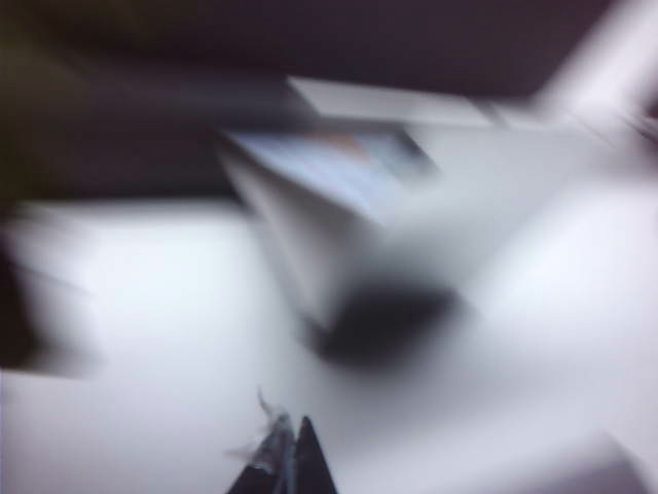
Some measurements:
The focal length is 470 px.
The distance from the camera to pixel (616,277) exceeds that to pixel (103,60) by 18.0cm.
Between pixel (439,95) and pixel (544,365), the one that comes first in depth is pixel (544,365).
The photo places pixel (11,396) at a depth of 29.4cm.
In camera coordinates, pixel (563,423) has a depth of 42.7cm.
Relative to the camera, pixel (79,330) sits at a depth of 32.8cm.
